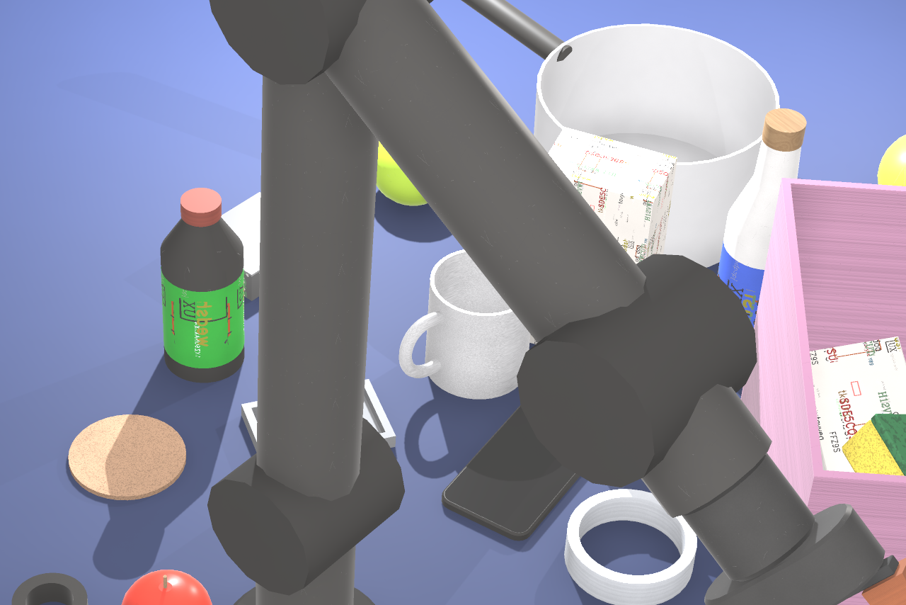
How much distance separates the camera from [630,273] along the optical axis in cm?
113.4

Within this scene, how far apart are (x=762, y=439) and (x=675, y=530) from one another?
1.635ft

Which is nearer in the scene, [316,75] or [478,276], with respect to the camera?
[316,75]

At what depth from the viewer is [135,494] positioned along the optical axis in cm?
163.9

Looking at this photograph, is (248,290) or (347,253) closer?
(347,253)

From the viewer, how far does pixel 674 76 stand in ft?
6.46

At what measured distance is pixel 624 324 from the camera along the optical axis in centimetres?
111.3

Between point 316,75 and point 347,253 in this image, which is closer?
point 316,75

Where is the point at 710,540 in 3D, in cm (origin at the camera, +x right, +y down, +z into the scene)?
(12.9, 11.9, 114.4)

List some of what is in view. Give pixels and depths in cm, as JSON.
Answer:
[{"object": "coaster", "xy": [127, 457], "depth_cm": 166.8}, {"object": "bottle", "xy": [202, 292], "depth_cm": 168.0}]

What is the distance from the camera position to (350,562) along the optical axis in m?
1.45

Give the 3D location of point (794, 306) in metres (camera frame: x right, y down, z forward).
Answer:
(0.227, 0.003, 1.508)

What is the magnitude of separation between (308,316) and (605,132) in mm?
768

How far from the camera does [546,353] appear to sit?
111.8 centimetres

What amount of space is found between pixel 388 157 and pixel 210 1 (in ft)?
2.35

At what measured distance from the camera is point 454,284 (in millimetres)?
1760

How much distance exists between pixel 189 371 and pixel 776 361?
0.46 meters

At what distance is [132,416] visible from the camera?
5.580 feet
